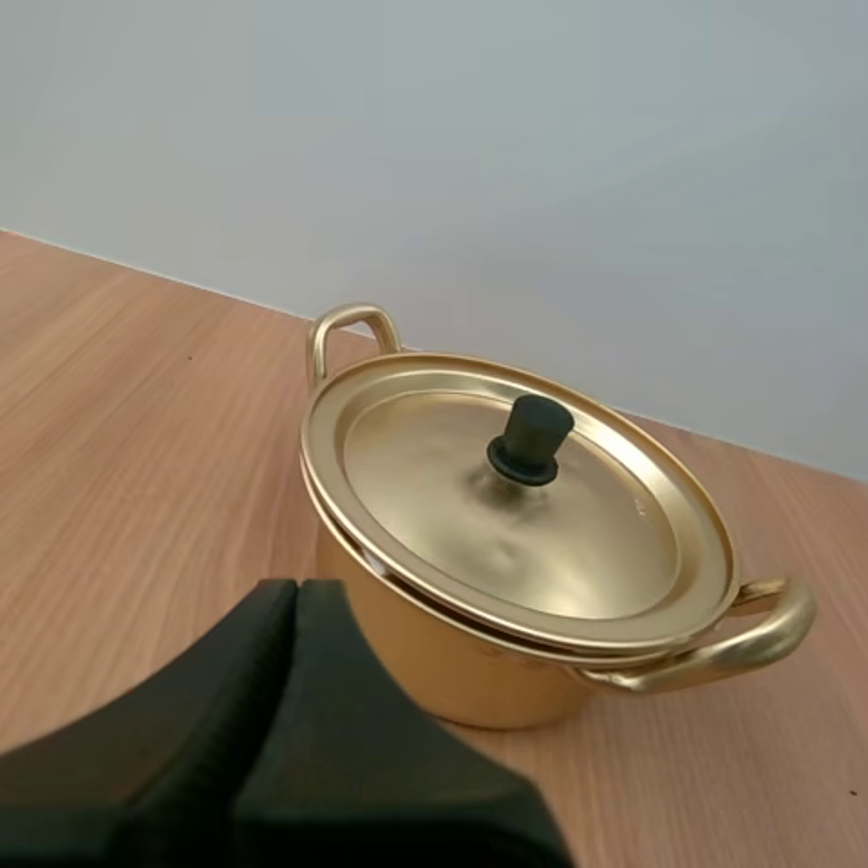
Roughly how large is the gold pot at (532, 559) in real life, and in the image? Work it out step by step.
True size ≈ 15.3 cm
Opposite edges: (302, 467), (768, 662)
Size in pixels = √((768 − 302)² + (662 − 467)²) = 505 px
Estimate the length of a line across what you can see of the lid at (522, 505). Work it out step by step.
True size ≈ 16.2 cm
Opposite edges: (309, 408), (730, 600)
Size in pixels = √((730 − 309)² + (600 − 408)²) = 463 px
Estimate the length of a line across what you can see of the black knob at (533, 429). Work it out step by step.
True size ≈ 3.2 cm
Opposite edges: (515, 479), (545, 398)
Size in pixels = √((545 − 515)² + (479 − 398)²) = 86 px
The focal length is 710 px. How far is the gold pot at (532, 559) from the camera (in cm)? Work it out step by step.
Distance from the camera = focal length × true size / size in pixels = 710 × 15.3 / 505 = 21.5 cm
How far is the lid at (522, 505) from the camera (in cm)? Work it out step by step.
Distance from the camera = focal length × true size / size in pixels = 710 × 16.2 / 463 = 24.8 cm
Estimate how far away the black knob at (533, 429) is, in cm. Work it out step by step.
Distance from the camera = focal length × true size / size in pixels = 710 × 3.2 / 86 = 26.4 cm
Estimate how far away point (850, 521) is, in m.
0.450
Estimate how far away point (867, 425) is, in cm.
47.9
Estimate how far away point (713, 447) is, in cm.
48.7
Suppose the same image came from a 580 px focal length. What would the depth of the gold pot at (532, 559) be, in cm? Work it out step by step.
Distance from the camera = focal length × true size / size in pixels = 580 × 15.3 / 505 = 17.6 cm
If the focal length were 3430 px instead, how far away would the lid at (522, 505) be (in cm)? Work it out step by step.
Distance from the camera = focal length × true size / size in pixels = 3430 × 16.2 / 463 = 120.0 cm
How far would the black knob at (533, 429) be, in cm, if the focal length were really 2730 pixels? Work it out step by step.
Distance from the camera = focal length × true size / size in pixels = 2730 × 3.2 / 86 = 101.6 cm
